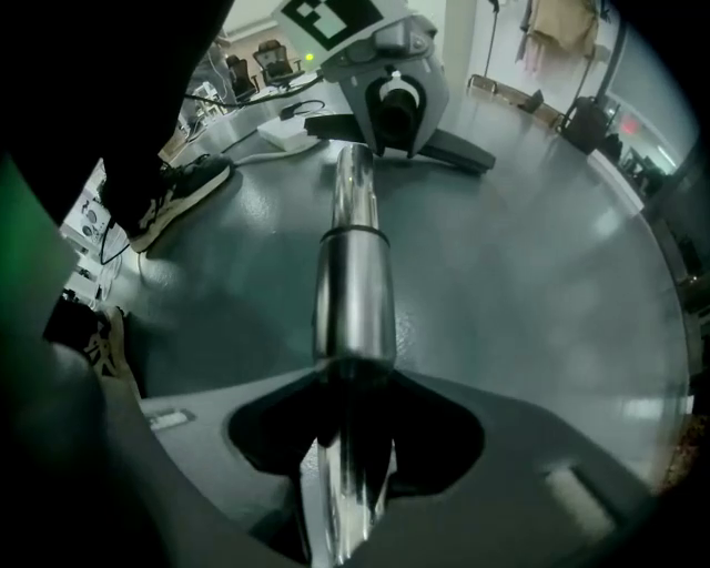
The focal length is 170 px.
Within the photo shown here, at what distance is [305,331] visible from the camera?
0.127 metres

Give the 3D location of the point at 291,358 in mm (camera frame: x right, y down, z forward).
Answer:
(-52, 58, 118)

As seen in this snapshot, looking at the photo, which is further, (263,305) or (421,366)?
(263,305)

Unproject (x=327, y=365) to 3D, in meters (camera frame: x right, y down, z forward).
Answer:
(-0.016, 0.042, 0.081)

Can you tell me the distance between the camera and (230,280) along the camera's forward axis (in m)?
0.154

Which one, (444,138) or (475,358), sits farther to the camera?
(444,138)

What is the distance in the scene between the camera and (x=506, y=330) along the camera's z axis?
0.107 metres

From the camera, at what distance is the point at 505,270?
0.126 meters

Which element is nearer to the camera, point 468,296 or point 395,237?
point 468,296

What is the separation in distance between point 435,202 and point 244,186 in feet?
0.958

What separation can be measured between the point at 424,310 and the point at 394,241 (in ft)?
0.220

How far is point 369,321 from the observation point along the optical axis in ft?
0.281

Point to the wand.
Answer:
(355, 276)

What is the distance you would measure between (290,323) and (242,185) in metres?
0.265

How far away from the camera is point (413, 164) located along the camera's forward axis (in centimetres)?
19.6

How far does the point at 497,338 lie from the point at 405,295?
8.3 centimetres

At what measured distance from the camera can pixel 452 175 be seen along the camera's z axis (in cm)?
18.3

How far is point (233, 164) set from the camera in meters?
0.259
